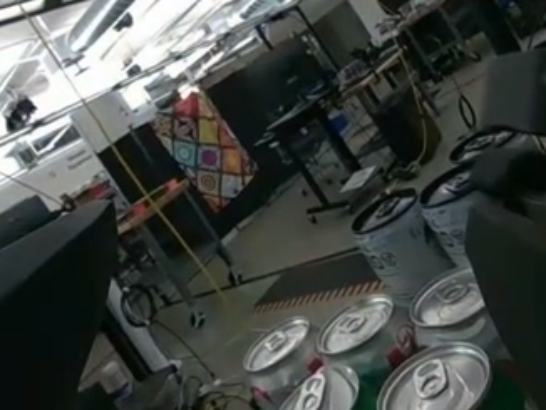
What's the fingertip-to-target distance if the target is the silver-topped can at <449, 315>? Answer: approx. 0.206 metres
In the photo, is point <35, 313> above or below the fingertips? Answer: below
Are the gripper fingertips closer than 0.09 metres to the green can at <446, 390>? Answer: no
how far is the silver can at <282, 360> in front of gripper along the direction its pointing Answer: approx. 0.179 metres
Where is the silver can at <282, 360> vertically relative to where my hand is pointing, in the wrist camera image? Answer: down 0.202 metres
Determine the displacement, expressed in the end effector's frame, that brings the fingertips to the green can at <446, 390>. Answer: right 0.073 metres, down 0.121 metres, forward 0.076 metres
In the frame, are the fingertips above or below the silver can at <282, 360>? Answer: above
